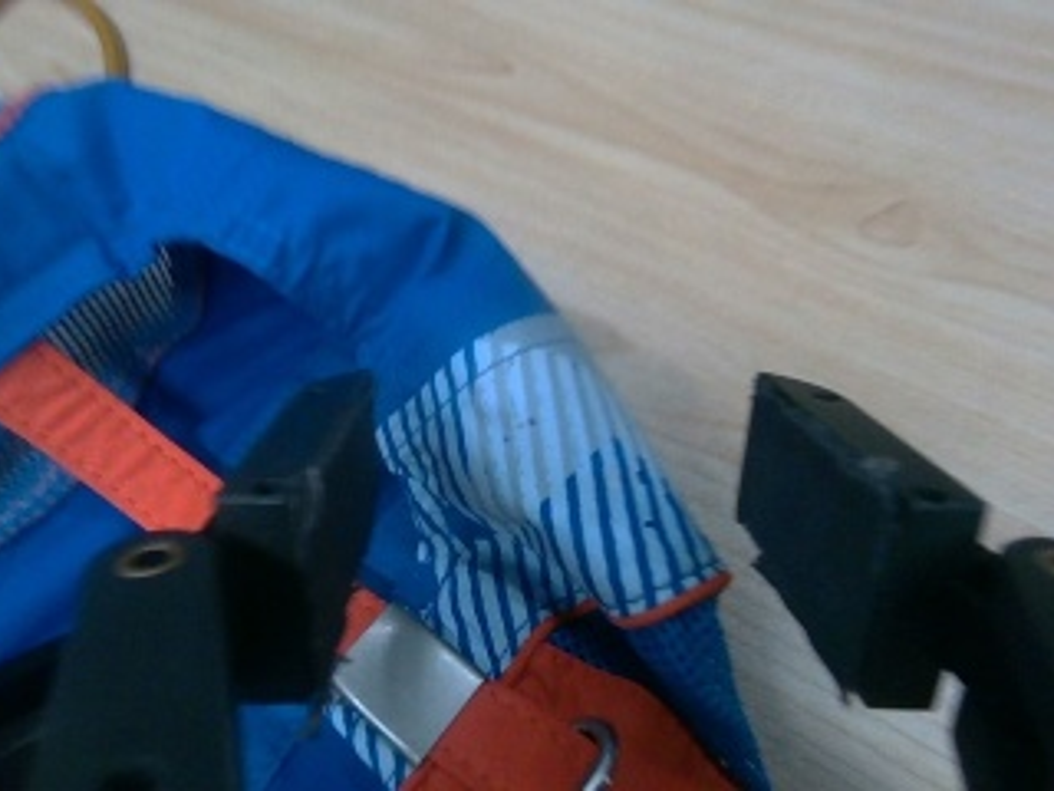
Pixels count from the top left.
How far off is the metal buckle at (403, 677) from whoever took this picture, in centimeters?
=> About 10.6 cm.
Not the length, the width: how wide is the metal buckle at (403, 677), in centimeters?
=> About 1.9 cm.
